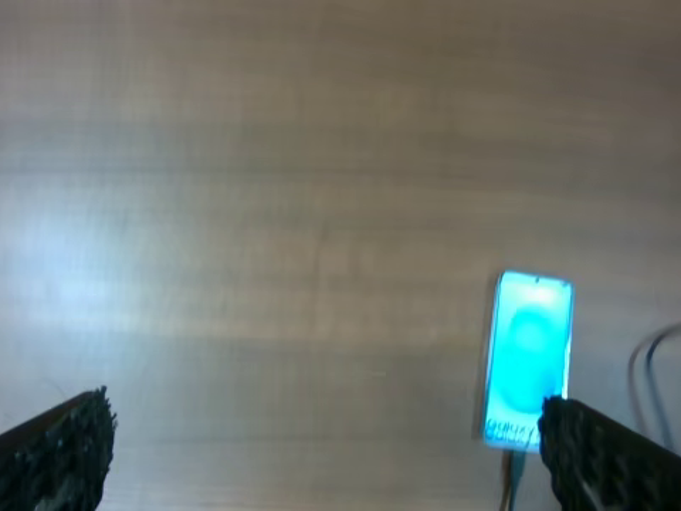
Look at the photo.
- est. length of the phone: 151 mm
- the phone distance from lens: 414 mm
